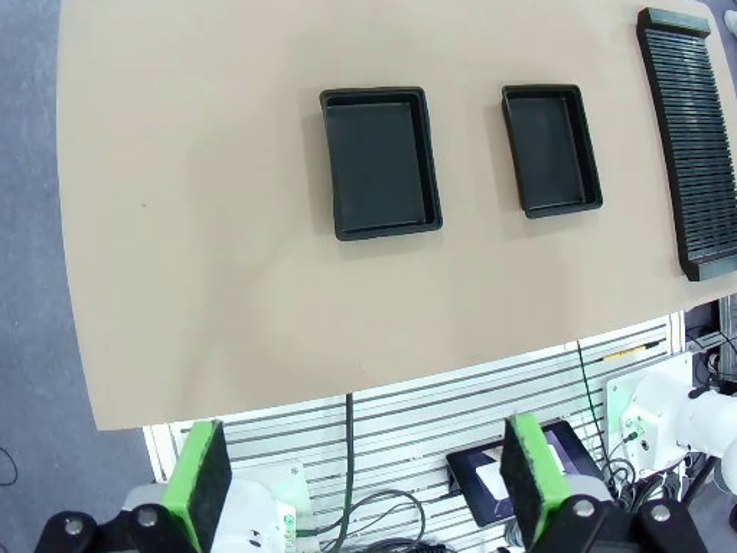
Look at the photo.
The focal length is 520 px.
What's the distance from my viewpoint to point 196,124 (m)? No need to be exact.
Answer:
0.61 m.
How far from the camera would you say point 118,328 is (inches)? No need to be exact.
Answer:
23 in.
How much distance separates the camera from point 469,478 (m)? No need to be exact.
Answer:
0.80 m.
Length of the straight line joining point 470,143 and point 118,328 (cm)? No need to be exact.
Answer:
53 cm.
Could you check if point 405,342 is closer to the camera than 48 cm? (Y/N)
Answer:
N.
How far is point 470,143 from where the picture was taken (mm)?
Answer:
696 mm.
